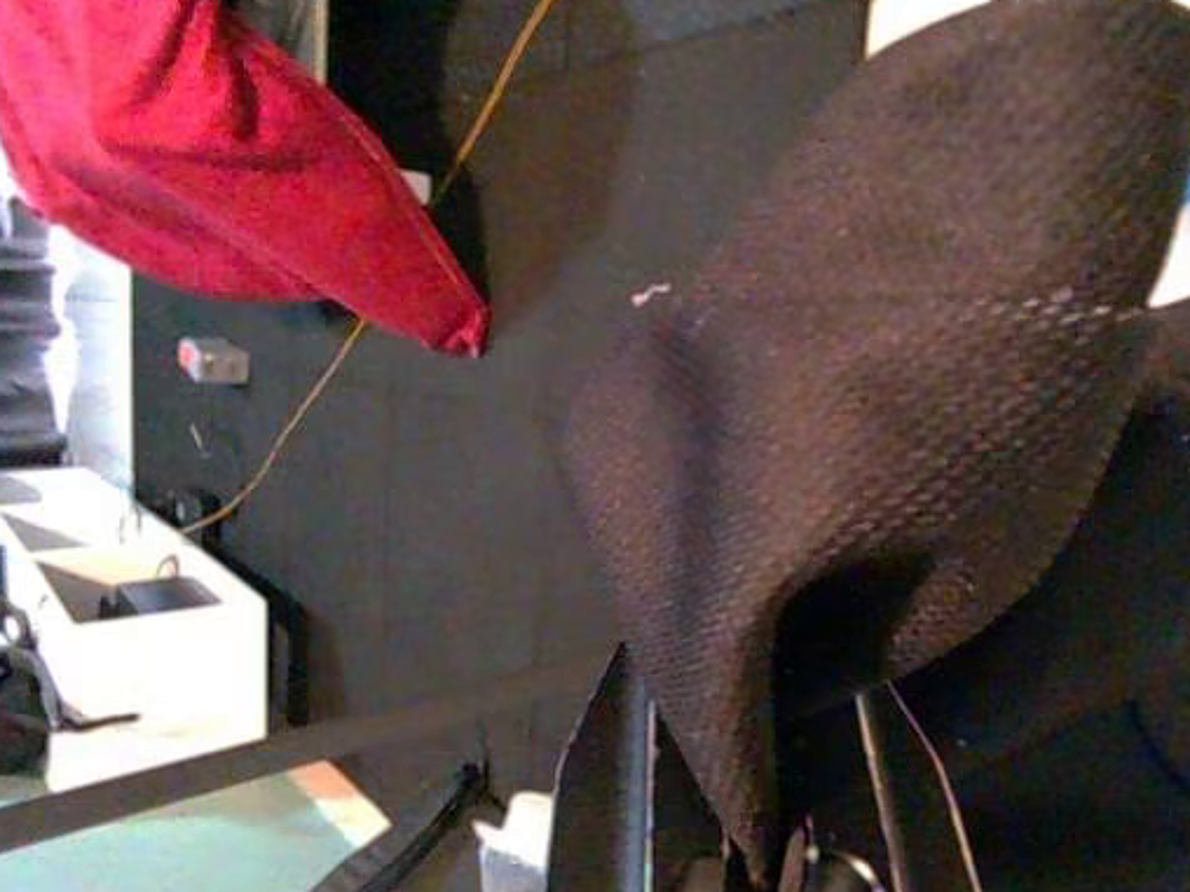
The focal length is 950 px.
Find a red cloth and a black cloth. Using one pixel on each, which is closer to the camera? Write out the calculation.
Red cloth: pixel (162, 134), depth ≈ 111.6 cm
Black cloth: pixel (839, 446), depth ≈ 5.8 cm
Comparison: 5.8 < 111.6
Closer: black cloth
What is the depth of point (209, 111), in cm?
109.6
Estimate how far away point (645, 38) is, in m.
1.10
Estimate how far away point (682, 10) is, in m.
1.06
